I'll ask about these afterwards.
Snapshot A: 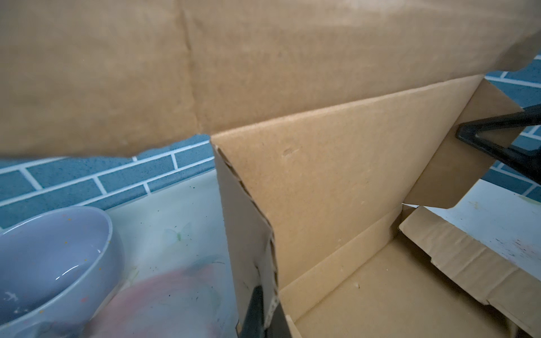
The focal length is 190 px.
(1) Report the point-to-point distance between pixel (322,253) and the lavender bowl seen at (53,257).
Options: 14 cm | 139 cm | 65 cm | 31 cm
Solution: 31 cm
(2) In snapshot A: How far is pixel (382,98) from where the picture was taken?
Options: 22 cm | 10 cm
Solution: 10 cm
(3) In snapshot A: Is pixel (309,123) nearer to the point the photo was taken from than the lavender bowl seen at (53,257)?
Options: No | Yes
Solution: Yes
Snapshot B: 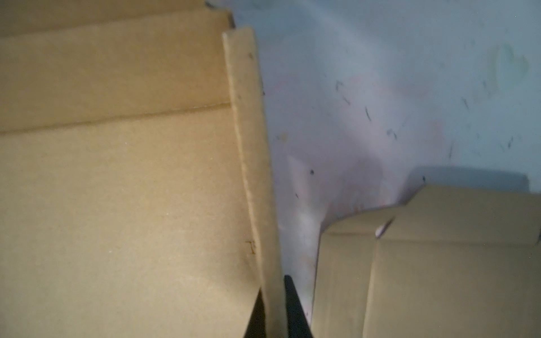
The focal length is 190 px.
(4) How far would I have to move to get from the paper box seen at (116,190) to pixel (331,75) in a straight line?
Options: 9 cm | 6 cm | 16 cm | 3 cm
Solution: 16 cm
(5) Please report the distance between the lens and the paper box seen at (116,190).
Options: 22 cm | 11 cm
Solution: 11 cm
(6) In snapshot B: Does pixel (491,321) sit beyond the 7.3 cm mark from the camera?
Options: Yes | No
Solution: Yes
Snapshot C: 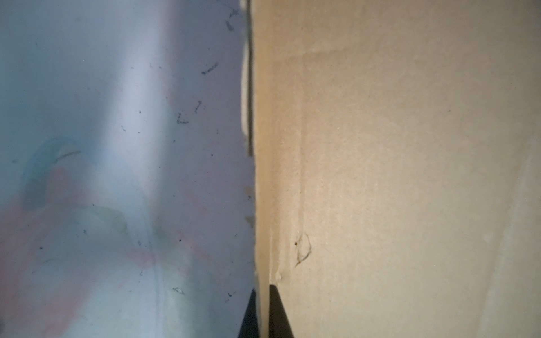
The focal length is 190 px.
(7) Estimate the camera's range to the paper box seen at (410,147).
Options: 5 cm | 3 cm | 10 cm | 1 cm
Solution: 10 cm
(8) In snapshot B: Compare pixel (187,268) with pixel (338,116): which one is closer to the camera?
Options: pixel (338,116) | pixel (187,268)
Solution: pixel (187,268)
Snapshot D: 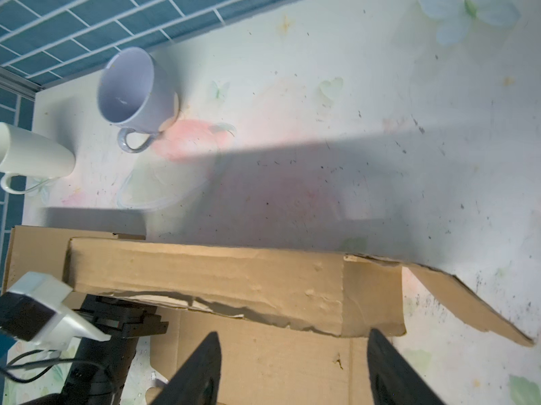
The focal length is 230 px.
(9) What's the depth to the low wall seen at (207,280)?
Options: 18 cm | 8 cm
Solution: 18 cm
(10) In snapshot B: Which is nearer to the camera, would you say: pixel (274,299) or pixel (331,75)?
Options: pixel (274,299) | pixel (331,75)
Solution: pixel (274,299)
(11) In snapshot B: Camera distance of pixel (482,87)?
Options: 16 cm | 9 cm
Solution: 16 cm
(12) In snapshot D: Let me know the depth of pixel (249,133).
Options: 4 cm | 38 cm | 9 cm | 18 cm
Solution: 38 cm
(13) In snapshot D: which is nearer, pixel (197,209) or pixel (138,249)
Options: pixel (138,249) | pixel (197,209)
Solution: pixel (138,249)
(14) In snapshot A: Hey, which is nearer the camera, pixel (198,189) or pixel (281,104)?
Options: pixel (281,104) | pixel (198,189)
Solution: pixel (281,104)
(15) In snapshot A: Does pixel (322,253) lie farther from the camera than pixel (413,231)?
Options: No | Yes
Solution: No
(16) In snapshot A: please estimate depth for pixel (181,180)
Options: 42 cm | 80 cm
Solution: 42 cm
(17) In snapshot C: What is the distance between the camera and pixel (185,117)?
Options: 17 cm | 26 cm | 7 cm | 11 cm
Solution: 11 cm
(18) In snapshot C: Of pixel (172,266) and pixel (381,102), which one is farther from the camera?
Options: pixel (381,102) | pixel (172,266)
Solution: pixel (172,266)
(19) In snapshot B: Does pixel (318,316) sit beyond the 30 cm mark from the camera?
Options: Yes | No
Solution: No
